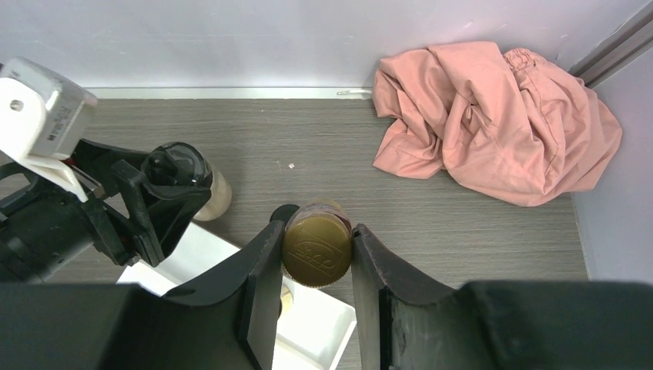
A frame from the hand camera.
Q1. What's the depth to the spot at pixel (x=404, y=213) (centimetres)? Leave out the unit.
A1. 45.4

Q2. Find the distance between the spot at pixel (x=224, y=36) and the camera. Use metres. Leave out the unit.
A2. 0.416

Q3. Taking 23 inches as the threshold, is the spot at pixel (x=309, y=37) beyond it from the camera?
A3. no

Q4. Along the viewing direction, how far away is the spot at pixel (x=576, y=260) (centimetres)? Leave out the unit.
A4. 44.0

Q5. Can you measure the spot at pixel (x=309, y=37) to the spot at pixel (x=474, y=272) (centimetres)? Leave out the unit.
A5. 37.0

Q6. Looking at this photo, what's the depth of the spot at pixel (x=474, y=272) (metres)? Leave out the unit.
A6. 0.434

